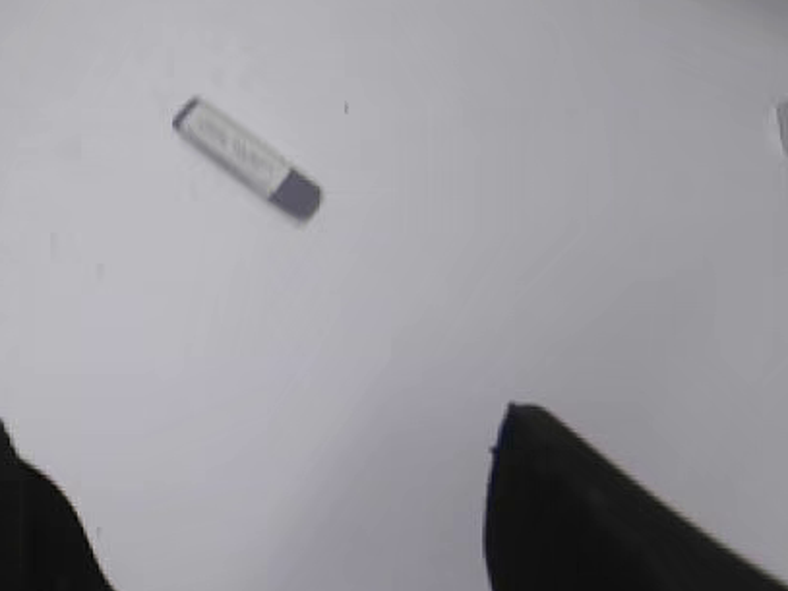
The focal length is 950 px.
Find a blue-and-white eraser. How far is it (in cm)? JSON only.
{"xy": [204, 126], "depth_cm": 35.8}
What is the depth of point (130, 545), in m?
0.355
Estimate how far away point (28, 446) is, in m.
0.356
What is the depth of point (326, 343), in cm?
36.3
